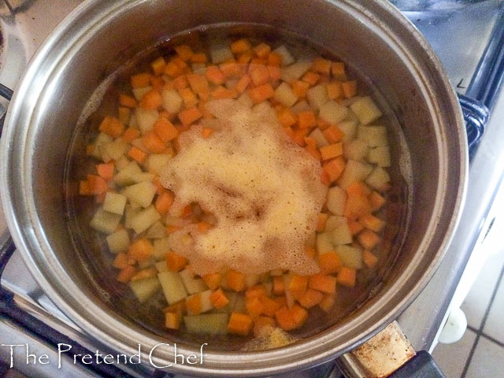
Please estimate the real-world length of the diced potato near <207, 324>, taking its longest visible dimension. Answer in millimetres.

roughly 26mm

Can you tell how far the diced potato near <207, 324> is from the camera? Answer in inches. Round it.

roughly 14in

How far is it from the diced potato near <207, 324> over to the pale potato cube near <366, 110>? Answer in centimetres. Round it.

roughly 17cm

